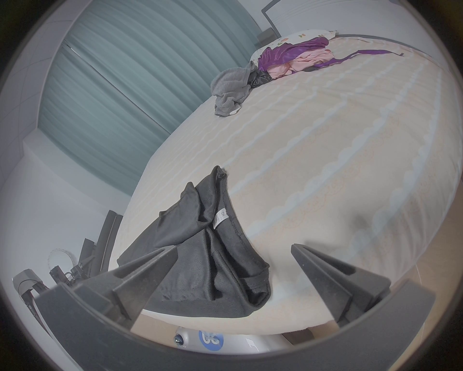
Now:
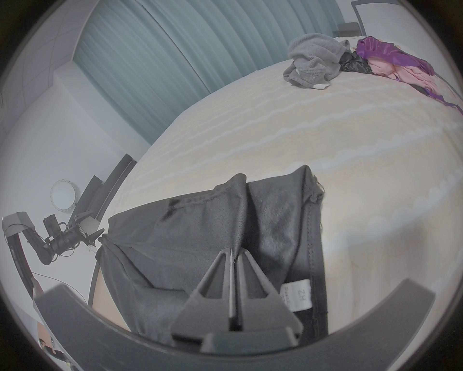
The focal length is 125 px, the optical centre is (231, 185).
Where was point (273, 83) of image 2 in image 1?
[210, 117]
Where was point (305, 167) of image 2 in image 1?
[217, 166]
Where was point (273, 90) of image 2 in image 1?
[209, 124]
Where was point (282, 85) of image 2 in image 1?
[214, 118]
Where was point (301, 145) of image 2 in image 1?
[220, 157]
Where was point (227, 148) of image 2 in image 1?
[187, 173]
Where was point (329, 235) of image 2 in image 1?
[230, 188]
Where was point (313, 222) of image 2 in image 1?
[222, 186]
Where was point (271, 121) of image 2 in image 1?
[207, 149]
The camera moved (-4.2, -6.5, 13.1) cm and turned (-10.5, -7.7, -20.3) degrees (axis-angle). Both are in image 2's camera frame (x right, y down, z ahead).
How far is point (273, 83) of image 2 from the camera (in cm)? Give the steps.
In image 1: (210, 117)
Lens distortion: too large to triangulate
Depth ~ 33.9 cm
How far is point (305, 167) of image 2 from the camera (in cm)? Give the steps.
In image 1: (217, 166)
Lens distortion: too large to triangulate
Depth ~ 9.9 cm
